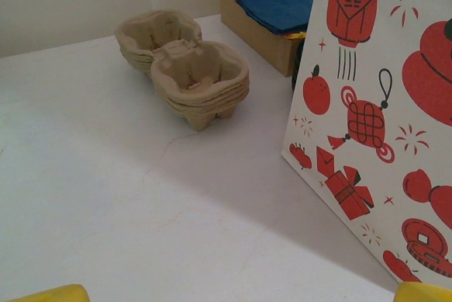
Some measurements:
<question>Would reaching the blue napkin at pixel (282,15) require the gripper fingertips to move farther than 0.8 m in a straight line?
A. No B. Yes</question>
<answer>A. No</answer>
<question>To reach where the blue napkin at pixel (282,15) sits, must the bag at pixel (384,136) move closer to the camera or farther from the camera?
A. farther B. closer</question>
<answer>A. farther</answer>
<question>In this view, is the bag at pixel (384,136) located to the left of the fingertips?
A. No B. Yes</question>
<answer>A. No</answer>
